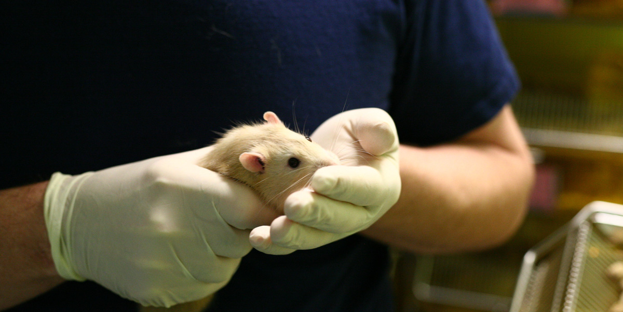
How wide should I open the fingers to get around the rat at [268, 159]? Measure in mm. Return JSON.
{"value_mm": 64}
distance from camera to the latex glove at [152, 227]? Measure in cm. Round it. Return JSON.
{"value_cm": 40}
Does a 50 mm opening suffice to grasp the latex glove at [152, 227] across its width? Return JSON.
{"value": false}
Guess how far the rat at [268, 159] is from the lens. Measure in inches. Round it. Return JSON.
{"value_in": 16}
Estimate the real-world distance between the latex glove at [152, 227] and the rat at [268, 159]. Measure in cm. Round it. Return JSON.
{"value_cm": 10}
